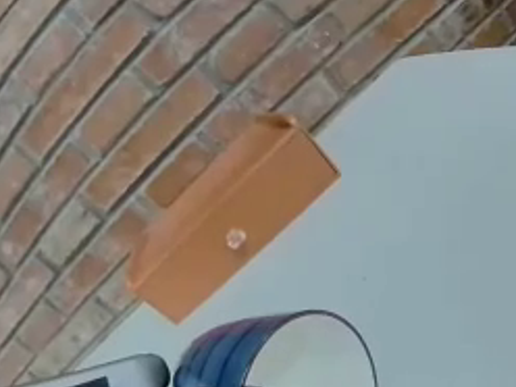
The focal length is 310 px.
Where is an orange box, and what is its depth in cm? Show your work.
Location: (271, 173)
Edge pixels: (143, 301), (308, 136)
Span in the image = √((308 - 143)² + (301 - 136)²) = 233 px
Actual span ≈ 23.5 cm
Distance = focal length · actual span / span in the image = 310 · 23.5 / 233 = 31.3 cm
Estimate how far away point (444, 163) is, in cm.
20.1
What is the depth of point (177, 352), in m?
0.31
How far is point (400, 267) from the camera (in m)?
0.18
